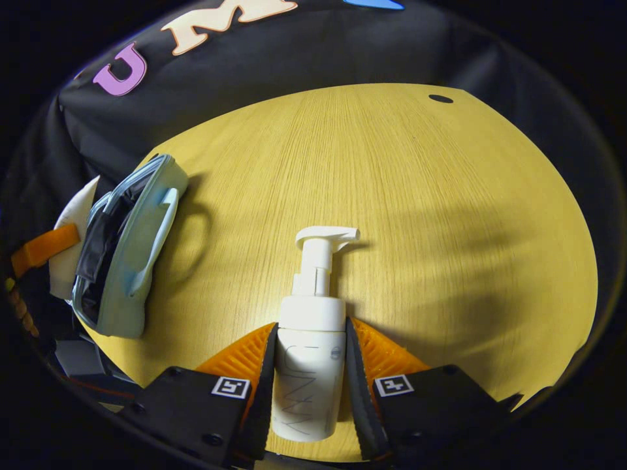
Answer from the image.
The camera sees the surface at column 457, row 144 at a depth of two hundred nine millimetres.
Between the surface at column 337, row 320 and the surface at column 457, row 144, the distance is two hundred eighty-five millimetres.
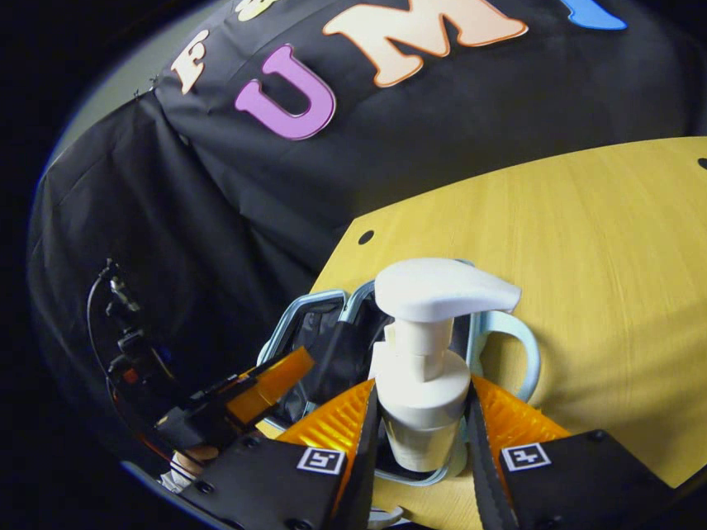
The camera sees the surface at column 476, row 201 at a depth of five hundred twenty-six millimetres.
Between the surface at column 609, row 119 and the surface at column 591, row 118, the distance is forty-eight millimetres.
